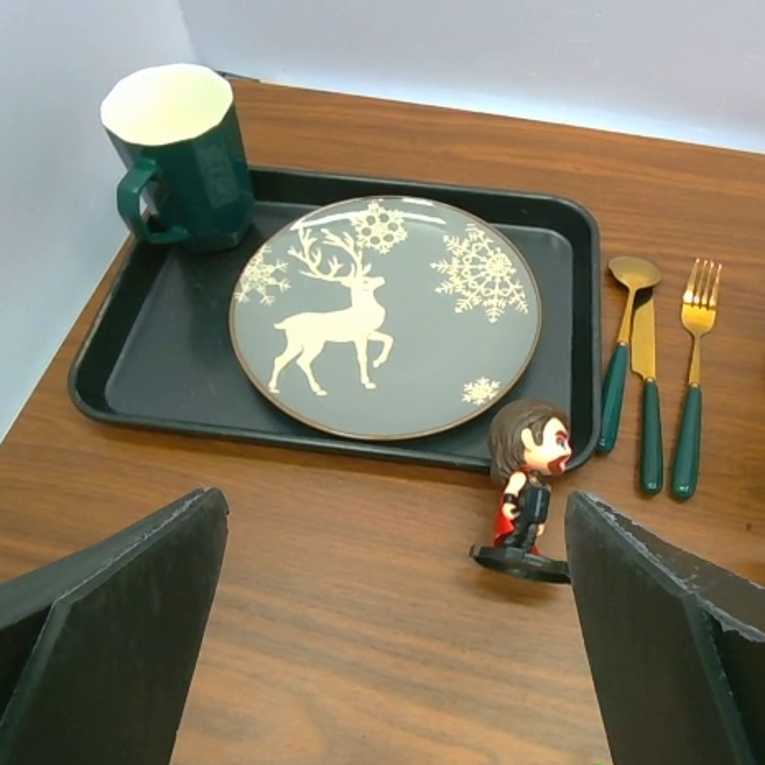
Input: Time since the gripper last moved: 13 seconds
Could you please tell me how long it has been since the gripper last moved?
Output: 13 seconds
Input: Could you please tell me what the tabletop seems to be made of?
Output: The tabletop seems to be made of wood or a wood-look laminate.
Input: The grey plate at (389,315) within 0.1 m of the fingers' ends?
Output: No
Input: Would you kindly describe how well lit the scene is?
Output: The scene is brightly and fairly evenly lit, with some glossy reflections.
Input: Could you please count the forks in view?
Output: There is one fork in view.
